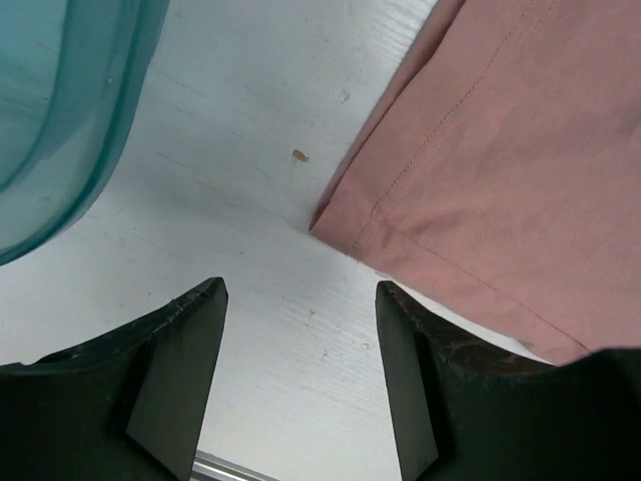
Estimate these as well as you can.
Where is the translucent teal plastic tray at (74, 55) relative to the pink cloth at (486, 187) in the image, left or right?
left
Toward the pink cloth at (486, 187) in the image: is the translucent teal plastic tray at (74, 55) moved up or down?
down
